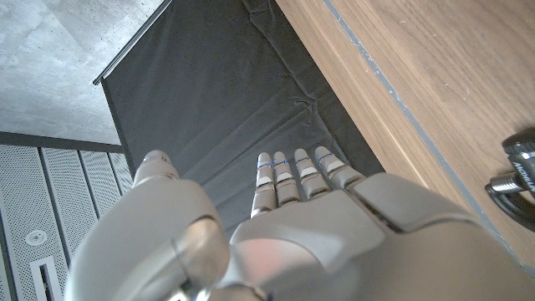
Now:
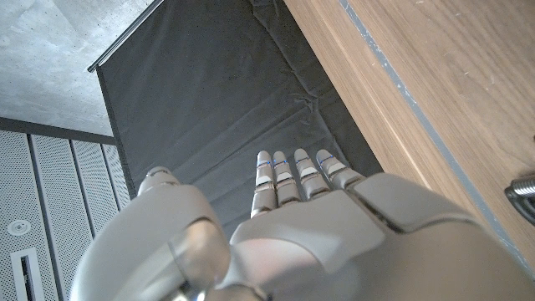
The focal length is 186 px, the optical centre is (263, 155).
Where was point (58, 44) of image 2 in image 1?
[64, 60]
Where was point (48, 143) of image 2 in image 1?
[58, 155]
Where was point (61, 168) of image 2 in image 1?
[72, 179]
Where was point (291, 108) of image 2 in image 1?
[291, 111]
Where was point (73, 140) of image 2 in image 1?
[82, 151]
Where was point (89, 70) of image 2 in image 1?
[95, 83]
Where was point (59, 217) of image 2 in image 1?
[73, 227]
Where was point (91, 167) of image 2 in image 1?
[100, 177]
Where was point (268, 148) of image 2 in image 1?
[270, 150]
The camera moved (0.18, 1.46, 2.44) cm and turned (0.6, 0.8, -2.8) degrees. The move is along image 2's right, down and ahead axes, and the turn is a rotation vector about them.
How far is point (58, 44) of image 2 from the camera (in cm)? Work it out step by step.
In image 1: (64, 60)
Lens distortion: small, but non-square pixels can throw off triangulation
Estimated depth ≈ 85.2 cm
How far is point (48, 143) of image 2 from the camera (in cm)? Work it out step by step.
In image 1: (58, 155)
Lens distortion: small
Corrected for the turn = (58, 155) rotated by (-0.6, -0.8, 2.8) degrees = (52, 147)
Parallax in x = 52 - 48 = 4 px, too small to triangulate
Estimated depth ≈ 115.5 cm
